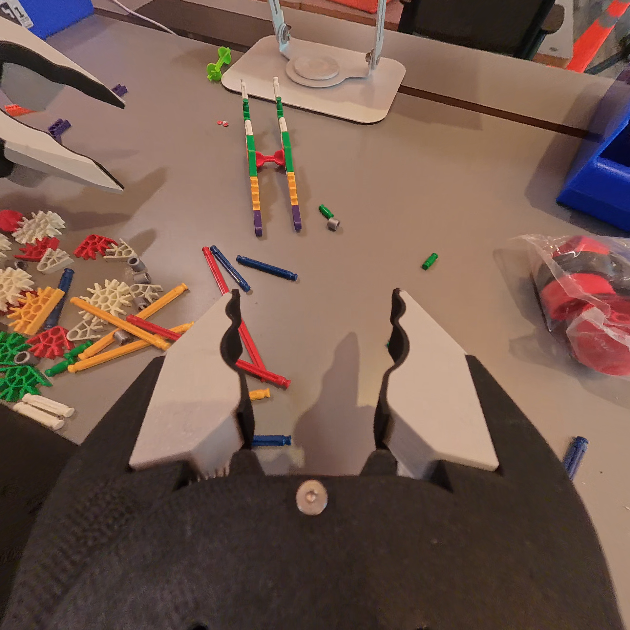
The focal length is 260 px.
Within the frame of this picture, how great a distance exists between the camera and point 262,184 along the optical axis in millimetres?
276

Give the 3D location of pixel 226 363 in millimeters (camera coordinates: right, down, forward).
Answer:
(-29, 16, 87)

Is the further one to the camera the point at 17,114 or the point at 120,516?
the point at 17,114

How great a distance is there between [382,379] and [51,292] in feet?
0.850

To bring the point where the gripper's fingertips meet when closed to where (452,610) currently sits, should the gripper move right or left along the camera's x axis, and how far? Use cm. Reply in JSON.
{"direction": "right", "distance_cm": 1.9}

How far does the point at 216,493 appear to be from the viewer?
50 millimetres

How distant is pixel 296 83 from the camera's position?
0.349 meters

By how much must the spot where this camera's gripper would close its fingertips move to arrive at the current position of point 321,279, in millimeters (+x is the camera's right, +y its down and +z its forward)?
(5, -16, 75)

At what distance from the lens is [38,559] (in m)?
0.045

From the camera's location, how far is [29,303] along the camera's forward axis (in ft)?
0.639

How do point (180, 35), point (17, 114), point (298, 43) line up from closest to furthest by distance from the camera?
1. point (17, 114)
2. point (298, 43)
3. point (180, 35)

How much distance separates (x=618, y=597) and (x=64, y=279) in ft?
1.357

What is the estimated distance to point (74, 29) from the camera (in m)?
0.406

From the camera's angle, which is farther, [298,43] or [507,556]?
[298,43]

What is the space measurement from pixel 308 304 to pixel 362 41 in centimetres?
47.7

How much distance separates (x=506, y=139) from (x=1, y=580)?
1.786 ft

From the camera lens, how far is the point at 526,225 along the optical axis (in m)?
0.261

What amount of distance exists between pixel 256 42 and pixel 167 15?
0.570 ft

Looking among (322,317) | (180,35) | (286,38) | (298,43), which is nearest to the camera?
(322,317)

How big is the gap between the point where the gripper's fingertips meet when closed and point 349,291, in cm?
7.6

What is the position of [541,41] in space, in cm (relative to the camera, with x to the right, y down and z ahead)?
(89.3, -107.5, 104.0)

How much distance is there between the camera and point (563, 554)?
4.6 centimetres

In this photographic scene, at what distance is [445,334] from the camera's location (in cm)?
9.8

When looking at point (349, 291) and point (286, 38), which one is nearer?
point (349, 291)

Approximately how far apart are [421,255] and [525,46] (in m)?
1.322

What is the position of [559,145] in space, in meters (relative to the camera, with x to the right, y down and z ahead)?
(0.294, -0.203, 0.317)

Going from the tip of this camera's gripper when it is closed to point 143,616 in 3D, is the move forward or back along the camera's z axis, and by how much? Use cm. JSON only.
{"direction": "back", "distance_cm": 11.6}
